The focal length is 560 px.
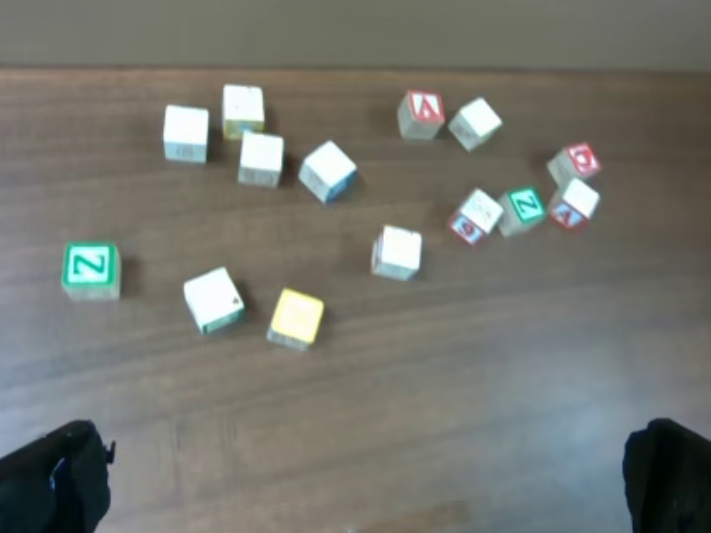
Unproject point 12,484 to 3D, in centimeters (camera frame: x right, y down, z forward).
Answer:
(-4.5, 2.9, 7.4)

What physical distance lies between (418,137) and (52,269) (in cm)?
30.7

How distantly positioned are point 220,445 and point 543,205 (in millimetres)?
342

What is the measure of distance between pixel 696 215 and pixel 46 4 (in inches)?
23.54

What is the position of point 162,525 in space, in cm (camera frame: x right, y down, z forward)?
(-11.7, 15.8, 34.2)

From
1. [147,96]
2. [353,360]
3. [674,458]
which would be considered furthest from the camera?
[147,96]

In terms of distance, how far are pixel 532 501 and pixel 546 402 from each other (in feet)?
0.245

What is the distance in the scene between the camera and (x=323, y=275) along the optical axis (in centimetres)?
42.4

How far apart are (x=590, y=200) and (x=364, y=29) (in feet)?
0.805

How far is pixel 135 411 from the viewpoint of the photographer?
36.0cm

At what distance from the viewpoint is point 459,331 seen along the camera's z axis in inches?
17.21

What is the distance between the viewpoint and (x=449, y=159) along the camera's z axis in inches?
19.38

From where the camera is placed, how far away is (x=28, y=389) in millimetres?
349

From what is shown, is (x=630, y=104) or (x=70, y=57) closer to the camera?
(x=70, y=57)

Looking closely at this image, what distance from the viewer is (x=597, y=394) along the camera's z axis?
0.450 metres

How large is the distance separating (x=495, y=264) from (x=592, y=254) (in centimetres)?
10.3

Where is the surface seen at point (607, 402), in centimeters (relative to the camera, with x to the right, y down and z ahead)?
(20.8, 11.2, 44.9)

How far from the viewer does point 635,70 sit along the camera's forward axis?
23.66 inches

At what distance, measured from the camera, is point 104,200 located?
401 mm

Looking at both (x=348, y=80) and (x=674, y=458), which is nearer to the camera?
(x=674, y=458)

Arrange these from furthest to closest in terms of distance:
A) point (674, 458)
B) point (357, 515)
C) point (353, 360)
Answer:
point (353, 360) → point (357, 515) → point (674, 458)

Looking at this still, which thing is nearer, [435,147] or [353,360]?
[353,360]

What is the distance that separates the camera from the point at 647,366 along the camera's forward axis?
1.545ft
